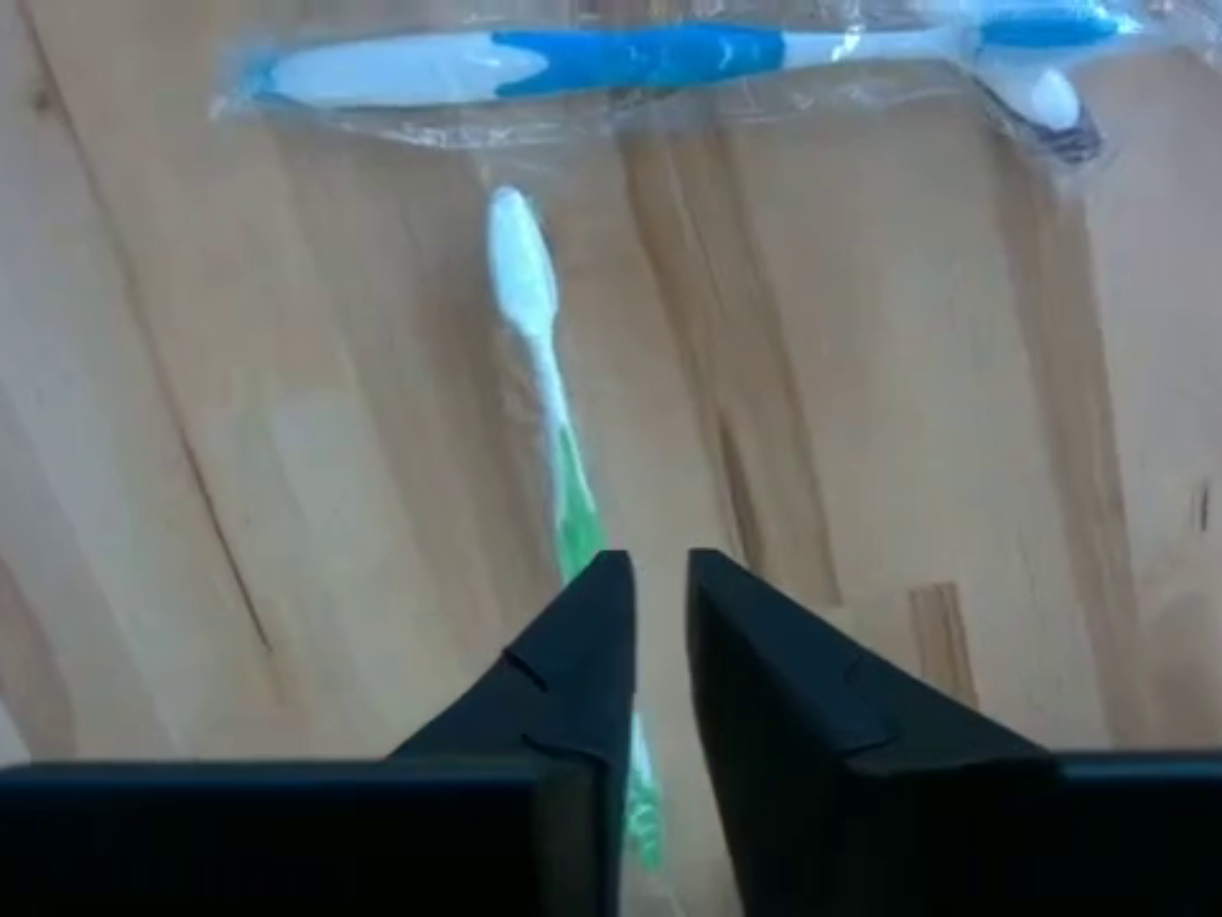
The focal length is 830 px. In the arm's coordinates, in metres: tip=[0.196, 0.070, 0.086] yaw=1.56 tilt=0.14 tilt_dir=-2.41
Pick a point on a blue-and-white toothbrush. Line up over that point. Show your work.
Blue-and-white toothbrush: pixel (439, 67)
Where the gripper would land: (677, 426)
Error right in the image ≈ -0.055 m
Error up in the image ≈ 0.081 m
Image right, in the arm's axes = (cos(yaw), sin(yaw)) = (cos(1.56), sin(1.56)) = (0.011, 1.000)
Image up, in the arm's axes = (-sin(yaw), cos(yaw)) = (-1.000, 0.011)
Move = error right × image right + error up × image up = -0.055 × (0.011, 1.000) + 0.081 × (-1.000, 0.011) = (-0.082, -0.054) m
New position = tip + move = (0.196, 0.070) + (-0.082, -0.054) = (0.114, 0.016) m
Distance to move = √((-0.082)² + (-0.054)²) = 0.098 m
Lined up before moving (within 0.02 m)? 0.098 ≥ 0.02, so no
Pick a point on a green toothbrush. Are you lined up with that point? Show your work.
Green toothbrush: pixel (518, 253)
Where the gripper would land: (677, 426)
Error right in the image ≈ -0.037 m
Error up in the image ≈ 0.041 m
Image right, in the arm's axes = (cos(yaw), sin(yaw)) = (cos(1.56), sin(1.56)) = (0.011, 1.000)
Image up, in the arm's axes = (-sin(yaw), cos(yaw)) = (-1.000, 0.011)
Move = error right × image right + error up × image up = -0.037 × (0.011, 1.000) + 0.041 × (-1.000, 0.011) = (-0.041, -0.037) m
New position = tip + move = (0.196, 0.070) + (-0.041, -0.037) = (0.155, 0.033) m
Distance to move = √((-0.041)² + (-0.037)²) = 0.055 m
Lined up (within 0.02 m)? 0.055 ≥ 0.02, so no
